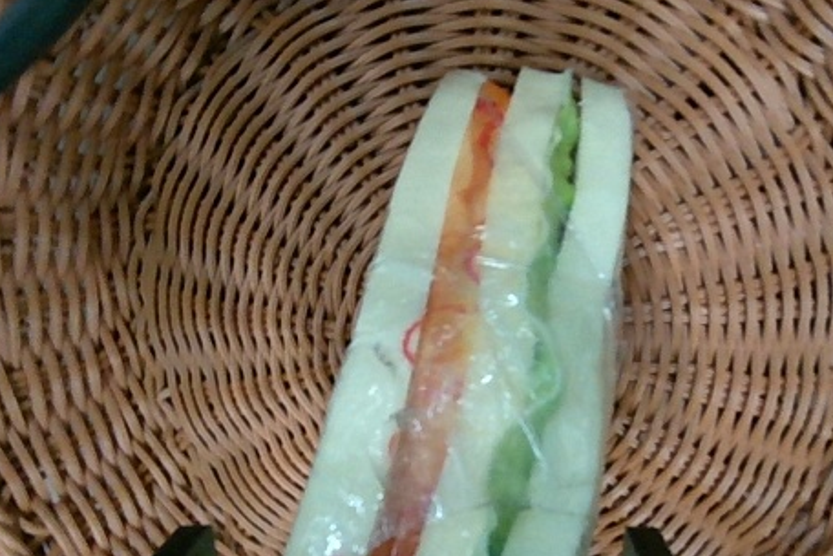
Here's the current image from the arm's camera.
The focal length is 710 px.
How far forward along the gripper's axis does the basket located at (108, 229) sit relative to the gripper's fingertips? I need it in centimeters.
about 6.6 cm
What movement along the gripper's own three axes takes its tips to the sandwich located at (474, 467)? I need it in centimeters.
right: 1.1 cm; up: 3.3 cm; back: 4.0 cm
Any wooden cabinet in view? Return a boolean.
false
